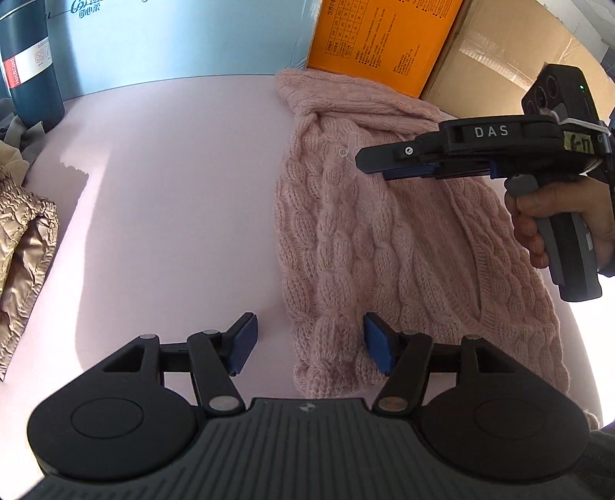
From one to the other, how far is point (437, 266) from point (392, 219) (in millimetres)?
55

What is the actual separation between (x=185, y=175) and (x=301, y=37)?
10.29 inches

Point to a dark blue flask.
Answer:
(31, 69)

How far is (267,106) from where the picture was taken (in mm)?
302

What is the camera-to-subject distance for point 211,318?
16.2cm

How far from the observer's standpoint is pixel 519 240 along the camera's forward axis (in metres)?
0.176

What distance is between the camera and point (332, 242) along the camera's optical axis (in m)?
0.186

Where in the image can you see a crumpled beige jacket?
(23, 239)

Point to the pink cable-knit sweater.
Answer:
(384,239)

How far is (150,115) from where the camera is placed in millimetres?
259

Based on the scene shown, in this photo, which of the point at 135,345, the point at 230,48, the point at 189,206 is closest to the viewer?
the point at 135,345

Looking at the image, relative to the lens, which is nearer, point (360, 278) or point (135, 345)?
point (135, 345)

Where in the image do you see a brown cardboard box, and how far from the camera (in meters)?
[511, 50], 0.283 meters

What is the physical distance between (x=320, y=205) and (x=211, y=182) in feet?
0.299

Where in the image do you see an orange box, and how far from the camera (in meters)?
(381, 39), 0.341 meters

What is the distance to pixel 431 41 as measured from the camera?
32.5 centimetres

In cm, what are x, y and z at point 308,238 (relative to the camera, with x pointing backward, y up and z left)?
(-19.5, 0.8, -0.1)

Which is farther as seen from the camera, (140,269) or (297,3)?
(297,3)

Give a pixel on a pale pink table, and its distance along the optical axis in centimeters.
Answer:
[162, 215], 19.4 centimeters

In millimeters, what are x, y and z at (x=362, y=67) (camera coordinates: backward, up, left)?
(-385, 290, -87)

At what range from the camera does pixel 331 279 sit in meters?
0.169

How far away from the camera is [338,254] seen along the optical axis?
18.0cm

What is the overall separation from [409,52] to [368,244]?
1.192ft
